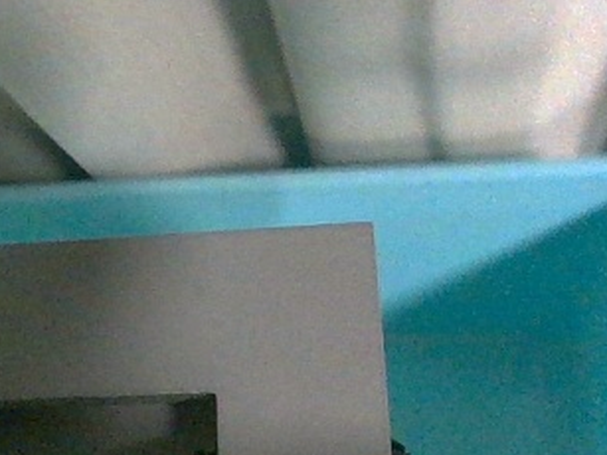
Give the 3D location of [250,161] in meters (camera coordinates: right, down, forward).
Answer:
(-0.016, -0.018, 0.225)

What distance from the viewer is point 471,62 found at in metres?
0.173

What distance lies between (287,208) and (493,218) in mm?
51

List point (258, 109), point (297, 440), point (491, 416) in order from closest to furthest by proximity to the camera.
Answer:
point (297, 440) < point (258, 109) < point (491, 416)

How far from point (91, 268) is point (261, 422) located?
28 millimetres

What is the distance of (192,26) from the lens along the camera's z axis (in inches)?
6.86

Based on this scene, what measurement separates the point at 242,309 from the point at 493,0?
9.1 centimetres

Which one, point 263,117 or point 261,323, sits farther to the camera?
point 263,117

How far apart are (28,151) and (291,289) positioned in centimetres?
16.0

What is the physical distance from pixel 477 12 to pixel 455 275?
91 millimetres

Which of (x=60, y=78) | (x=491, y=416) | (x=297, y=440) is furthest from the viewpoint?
(x=491, y=416)

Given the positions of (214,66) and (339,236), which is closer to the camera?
(339,236)

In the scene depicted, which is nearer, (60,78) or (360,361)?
(360,361)

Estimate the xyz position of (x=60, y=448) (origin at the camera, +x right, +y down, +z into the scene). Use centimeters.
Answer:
(-3.3, 3.0, 10.3)

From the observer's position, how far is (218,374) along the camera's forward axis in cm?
9.1

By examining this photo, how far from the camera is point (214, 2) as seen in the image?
0.546 feet

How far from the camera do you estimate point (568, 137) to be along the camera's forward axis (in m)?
0.204

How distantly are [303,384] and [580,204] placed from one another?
0.416ft

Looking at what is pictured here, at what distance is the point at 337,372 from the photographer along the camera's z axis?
3.59 inches

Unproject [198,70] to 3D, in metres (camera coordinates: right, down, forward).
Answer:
(-0.025, -0.037, 0.188)

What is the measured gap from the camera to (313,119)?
20.1cm

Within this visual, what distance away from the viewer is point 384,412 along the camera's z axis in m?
0.090

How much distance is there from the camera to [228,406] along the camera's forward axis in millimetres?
89
